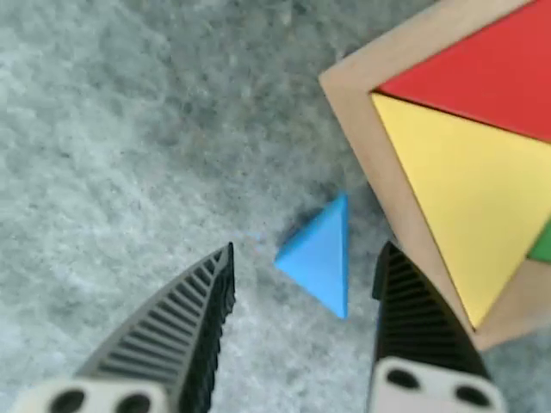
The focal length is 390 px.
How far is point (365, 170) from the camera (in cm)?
12.5
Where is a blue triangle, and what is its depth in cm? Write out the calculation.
Location: (320, 255)
Edge pixels: (276, 255), (348, 255)
Span in pixels = 348 - 276 = 72 px
Real span ~ 2.4 cm
Distance from the camera = focal length * real span / span in pixels = 390 * 2.4 / 72 = 13.0 cm
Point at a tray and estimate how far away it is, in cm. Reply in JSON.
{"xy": [362, 129], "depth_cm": 11.6}
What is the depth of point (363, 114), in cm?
11.2
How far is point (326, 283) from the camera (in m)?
0.131
